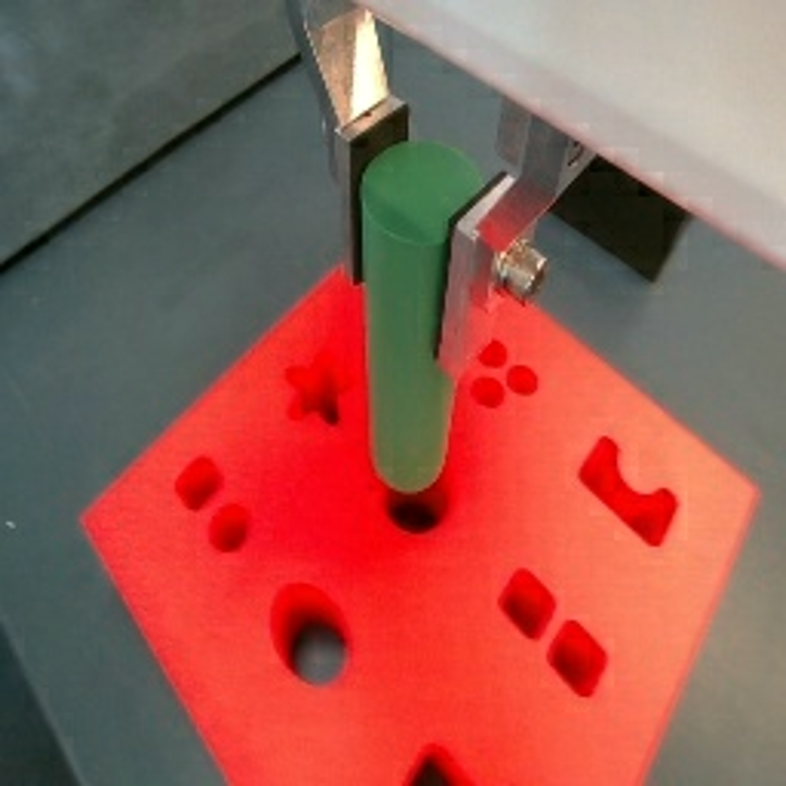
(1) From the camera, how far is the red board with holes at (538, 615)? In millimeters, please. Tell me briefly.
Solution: Estimated at 212 mm.
